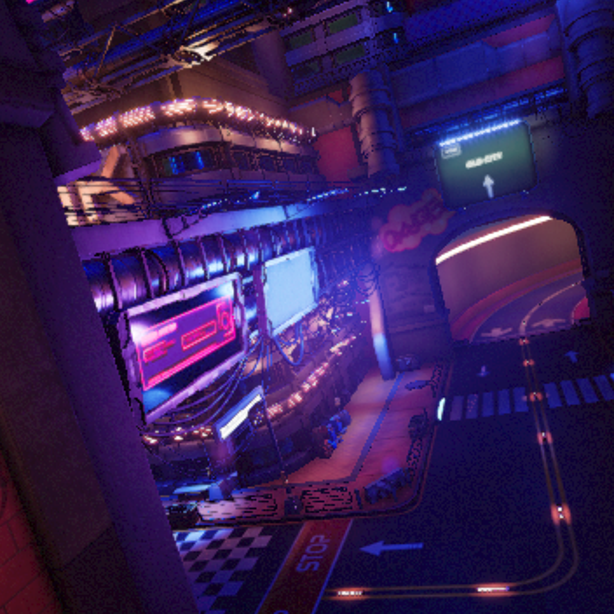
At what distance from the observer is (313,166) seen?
52.6m

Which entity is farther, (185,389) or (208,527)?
(208,527)

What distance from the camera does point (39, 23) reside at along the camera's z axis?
13.1 meters

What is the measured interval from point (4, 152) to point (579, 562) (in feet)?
73.9

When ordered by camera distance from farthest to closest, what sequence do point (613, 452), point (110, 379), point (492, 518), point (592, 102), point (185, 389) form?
point (592, 102) → point (613, 452) → point (492, 518) → point (185, 389) → point (110, 379)

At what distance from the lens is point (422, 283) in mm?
50512

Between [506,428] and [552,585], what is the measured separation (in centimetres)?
1460

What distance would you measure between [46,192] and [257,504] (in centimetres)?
2486

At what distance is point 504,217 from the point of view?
4972 cm

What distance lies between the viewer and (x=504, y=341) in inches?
2069

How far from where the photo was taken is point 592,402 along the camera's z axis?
34154 mm

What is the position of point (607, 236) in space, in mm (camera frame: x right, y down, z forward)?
(24346, -5585, 45245)

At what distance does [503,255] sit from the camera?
72.9m

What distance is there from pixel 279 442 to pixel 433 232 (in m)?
24.3

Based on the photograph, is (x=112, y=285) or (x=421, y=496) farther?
(x=421, y=496)

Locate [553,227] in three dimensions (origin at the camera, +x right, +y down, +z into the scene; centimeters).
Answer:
(3420, -1076, 7759)

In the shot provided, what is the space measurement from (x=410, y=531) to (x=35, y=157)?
2204 cm

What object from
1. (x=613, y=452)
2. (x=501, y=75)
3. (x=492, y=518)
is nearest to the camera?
(x=492, y=518)

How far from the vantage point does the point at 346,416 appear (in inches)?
1605

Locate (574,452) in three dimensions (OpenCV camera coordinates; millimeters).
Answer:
(13982, 7666, 28625)

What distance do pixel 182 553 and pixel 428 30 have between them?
2012 inches

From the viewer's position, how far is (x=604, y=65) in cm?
4002

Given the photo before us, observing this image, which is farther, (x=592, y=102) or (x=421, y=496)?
(x=592, y=102)
